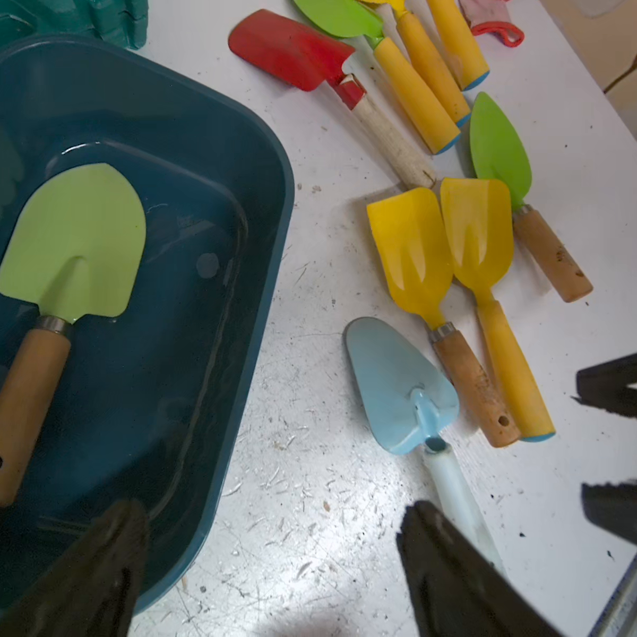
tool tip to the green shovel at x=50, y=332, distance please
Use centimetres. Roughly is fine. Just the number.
16
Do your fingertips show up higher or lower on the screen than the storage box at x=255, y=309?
lower
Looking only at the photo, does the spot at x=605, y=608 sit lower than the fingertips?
yes
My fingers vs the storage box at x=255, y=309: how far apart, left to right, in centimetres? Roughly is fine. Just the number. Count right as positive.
-1
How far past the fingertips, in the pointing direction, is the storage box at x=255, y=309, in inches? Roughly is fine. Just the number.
4
